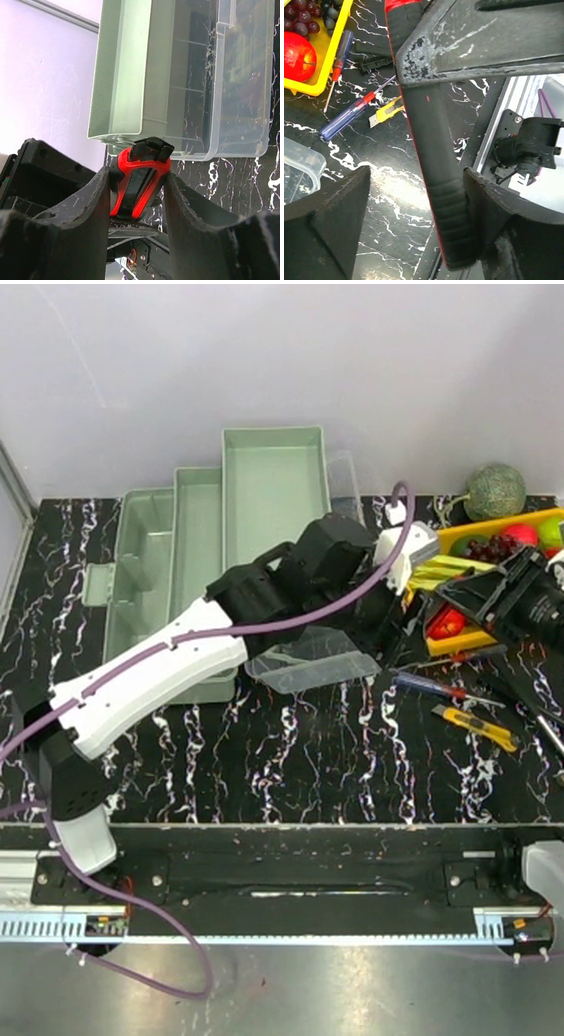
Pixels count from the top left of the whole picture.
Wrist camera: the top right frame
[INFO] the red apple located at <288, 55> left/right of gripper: left
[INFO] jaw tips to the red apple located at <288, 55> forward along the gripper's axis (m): 0.233
